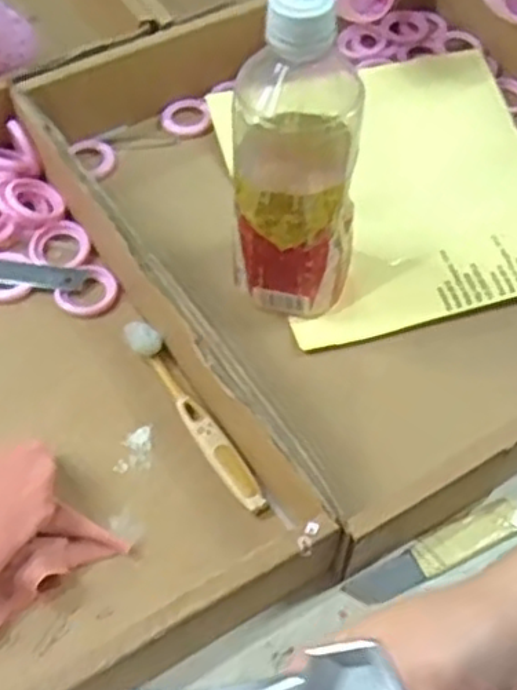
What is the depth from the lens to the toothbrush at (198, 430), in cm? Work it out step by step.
Opposite edges: (131, 322), (263, 514)
Real size across the line of sight ≈ 12.9 cm
Size in the image = √((263 − 131)² + (514 − 322)²) = 233 px
Focal length ≈ 840 px
Depth = focal length × real size / size in the image = 840 × 12.9 / 233 = 46.5 cm
